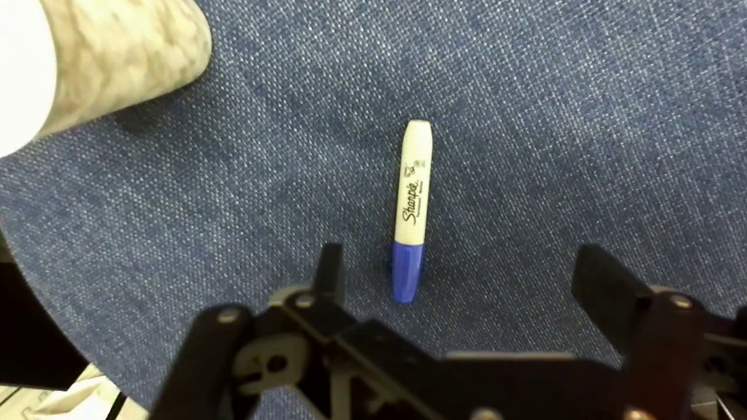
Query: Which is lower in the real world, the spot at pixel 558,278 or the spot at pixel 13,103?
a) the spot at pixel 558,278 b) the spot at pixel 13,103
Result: a
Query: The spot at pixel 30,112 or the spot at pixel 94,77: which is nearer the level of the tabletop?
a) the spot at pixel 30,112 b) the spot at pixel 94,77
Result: b
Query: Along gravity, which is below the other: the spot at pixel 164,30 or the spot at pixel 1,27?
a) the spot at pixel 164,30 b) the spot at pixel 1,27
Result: a
